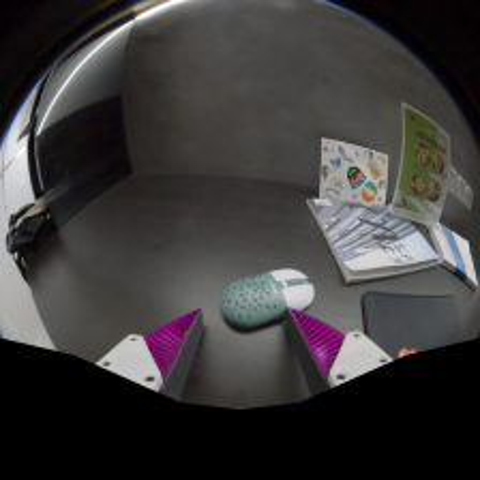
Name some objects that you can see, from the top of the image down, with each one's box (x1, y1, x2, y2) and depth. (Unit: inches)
1. white magazine: [319, 137, 388, 206], 15.0 in
2. white magazine: [306, 199, 441, 283], 10.7 in
3. green and white computer mouse: [221, 268, 315, 328], 7.4 in

